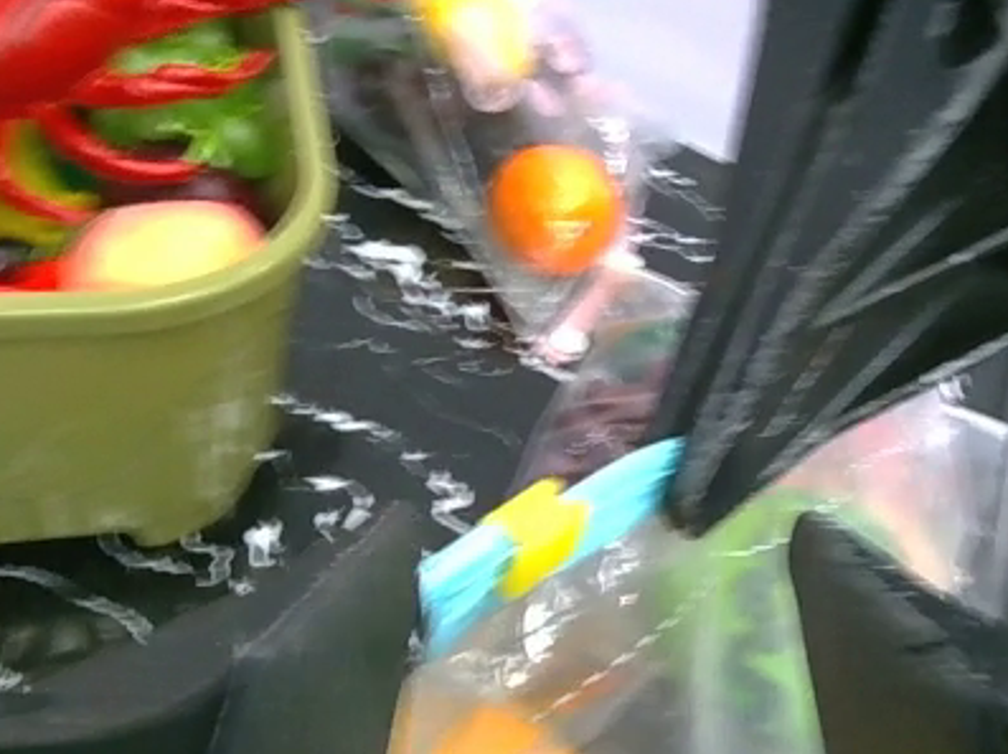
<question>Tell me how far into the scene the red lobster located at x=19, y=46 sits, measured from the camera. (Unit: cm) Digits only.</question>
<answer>35.7</answer>
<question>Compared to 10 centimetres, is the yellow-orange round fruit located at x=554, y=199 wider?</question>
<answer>No</answer>
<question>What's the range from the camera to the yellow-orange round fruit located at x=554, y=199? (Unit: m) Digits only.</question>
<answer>0.558</answer>
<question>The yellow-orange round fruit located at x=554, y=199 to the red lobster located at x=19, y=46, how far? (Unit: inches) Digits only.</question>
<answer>10.7</answer>
